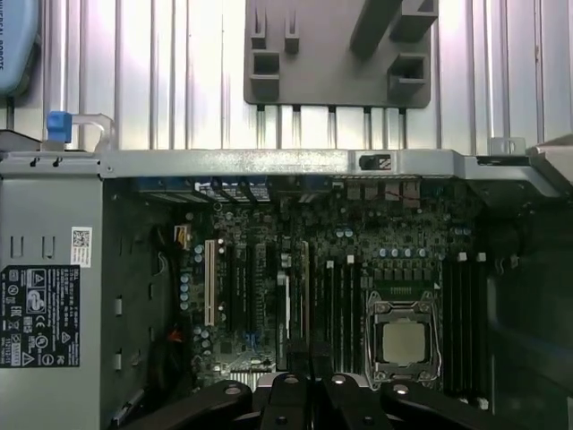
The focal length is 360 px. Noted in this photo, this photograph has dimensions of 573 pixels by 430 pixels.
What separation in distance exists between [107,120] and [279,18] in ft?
0.779

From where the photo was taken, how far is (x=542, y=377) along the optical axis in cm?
29.2

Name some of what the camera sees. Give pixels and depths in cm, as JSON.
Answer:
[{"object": "motherboard", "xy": [269, 270], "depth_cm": 36.8}, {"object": "grey holder tray", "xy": [336, 54], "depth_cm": 39.2}]

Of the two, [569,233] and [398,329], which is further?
[398,329]

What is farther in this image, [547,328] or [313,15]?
[313,15]

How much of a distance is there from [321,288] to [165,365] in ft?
0.542

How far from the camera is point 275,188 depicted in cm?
26.6

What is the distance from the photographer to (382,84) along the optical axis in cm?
39.2

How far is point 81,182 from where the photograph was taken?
0.731 ft

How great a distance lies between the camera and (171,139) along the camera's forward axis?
393 mm

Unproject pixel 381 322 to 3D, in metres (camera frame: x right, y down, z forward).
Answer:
(0.100, 0.105, 0.365)

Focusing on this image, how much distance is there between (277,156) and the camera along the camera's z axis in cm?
22.2

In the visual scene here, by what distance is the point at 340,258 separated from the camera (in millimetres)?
368

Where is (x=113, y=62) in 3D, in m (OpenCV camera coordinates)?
(-0.193, -0.178, 0.395)

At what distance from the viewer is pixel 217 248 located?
36.1 centimetres

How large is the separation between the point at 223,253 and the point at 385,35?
0.983 ft

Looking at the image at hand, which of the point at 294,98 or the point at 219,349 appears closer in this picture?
the point at 219,349

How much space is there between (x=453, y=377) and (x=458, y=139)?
10.13 inches
